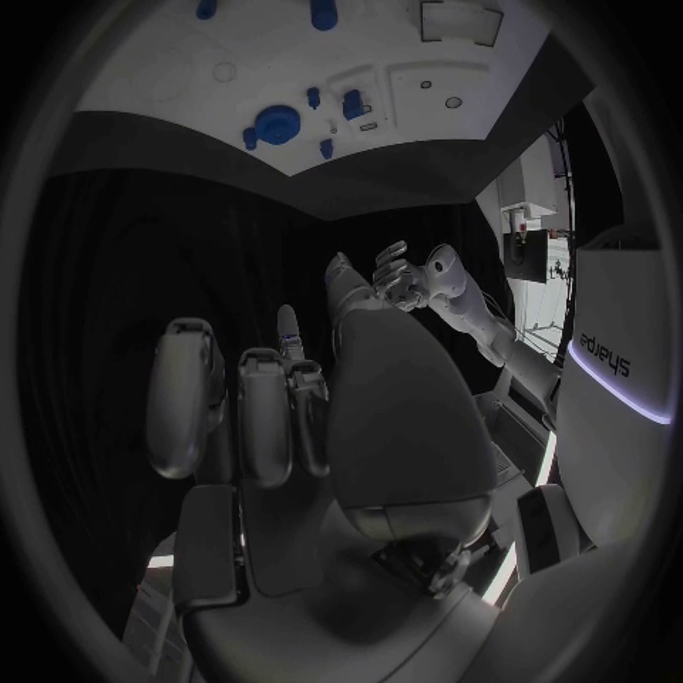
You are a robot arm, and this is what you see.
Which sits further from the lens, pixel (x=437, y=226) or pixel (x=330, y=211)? Pixel (x=437, y=226).
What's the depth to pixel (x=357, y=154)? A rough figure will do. Around 301 millimetres.
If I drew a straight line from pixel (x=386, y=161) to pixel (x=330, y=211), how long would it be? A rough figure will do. Around 357 millimetres.
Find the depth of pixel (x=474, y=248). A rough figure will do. Around 1086 millimetres.
